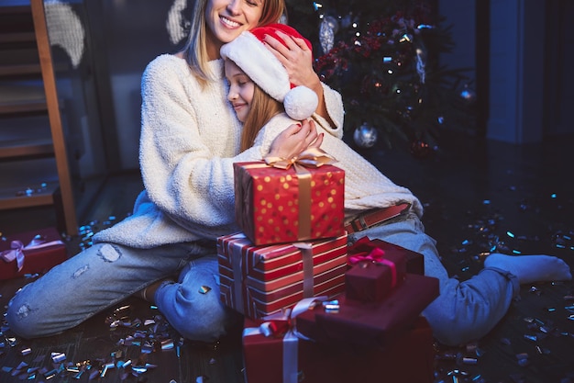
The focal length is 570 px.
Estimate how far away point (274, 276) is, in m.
1.143
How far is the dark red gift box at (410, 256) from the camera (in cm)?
121.6
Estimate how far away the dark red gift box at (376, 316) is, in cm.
96.3
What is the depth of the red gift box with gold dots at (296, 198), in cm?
110.4
